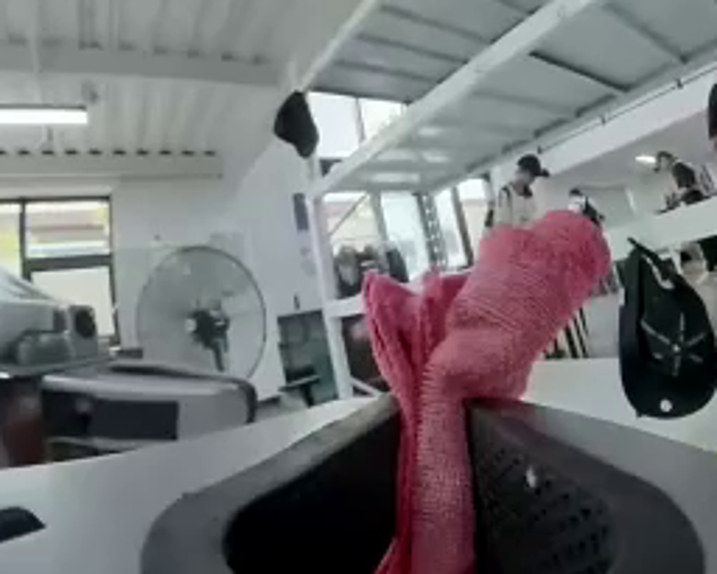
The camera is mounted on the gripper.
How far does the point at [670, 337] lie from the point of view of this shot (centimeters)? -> 49 centimeters.
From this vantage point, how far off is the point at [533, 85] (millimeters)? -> 896 millimeters.
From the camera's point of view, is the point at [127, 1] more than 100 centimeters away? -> Yes.
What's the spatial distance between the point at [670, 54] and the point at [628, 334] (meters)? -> 0.79 meters.
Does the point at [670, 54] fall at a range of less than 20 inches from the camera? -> No.
